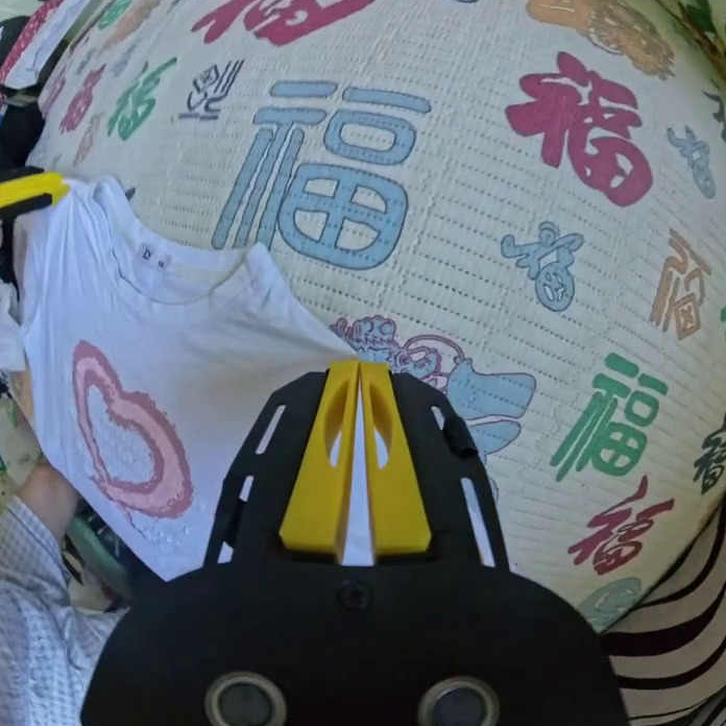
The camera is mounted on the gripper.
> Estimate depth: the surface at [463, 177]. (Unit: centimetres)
Depth: 14.9 cm.
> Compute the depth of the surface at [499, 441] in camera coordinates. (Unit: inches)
Roughly 7.0 in.
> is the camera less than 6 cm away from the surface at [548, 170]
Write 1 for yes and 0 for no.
0
